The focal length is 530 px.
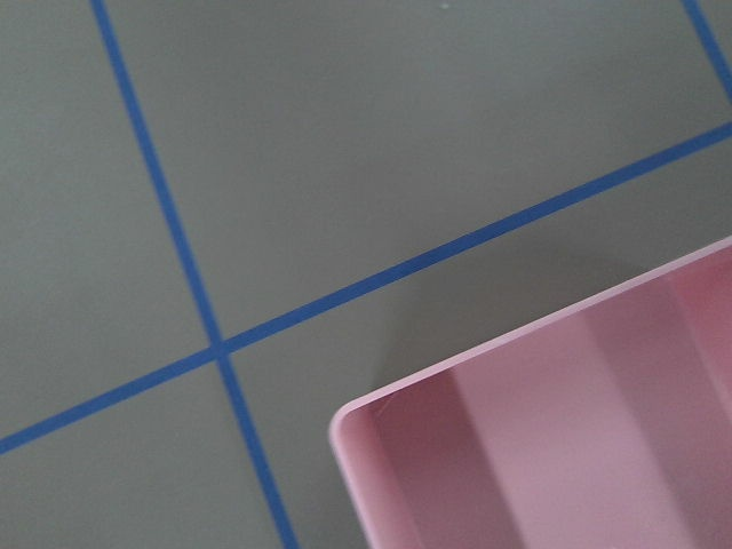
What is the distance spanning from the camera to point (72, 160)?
0.396m

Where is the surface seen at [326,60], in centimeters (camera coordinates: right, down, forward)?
(-2.9, -16.0, 39.2)

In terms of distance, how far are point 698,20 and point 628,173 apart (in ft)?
0.410

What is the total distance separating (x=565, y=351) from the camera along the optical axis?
0.356 metres

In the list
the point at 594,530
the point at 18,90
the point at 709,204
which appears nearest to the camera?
the point at 594,530

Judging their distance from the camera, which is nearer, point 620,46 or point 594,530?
point 594,530

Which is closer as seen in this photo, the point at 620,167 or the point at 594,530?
the point at 594,530

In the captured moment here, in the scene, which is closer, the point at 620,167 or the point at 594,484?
the point at 594,484

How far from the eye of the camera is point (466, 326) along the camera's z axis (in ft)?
1.208

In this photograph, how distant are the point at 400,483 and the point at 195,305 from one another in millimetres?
188

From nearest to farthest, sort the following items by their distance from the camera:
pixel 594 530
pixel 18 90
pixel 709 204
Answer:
pixel 594 530, pixel 709 204, pixel 18 90

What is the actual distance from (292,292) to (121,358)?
5.15 inches

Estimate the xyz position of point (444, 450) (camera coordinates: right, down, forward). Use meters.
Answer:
(0.052, 0.115, 0.354)

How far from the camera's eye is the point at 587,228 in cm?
37.0

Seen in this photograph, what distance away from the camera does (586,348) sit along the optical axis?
355 mm

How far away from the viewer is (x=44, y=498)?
373 millimetres

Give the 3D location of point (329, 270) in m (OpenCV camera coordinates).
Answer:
(-0.026, -0.005, 0.378)

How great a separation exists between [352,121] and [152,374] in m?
0.231

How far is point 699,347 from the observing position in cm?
34.9

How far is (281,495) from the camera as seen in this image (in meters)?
0.364

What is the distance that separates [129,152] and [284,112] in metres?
0.118

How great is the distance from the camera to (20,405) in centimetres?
38.0

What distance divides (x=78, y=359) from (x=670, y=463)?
1.345ft
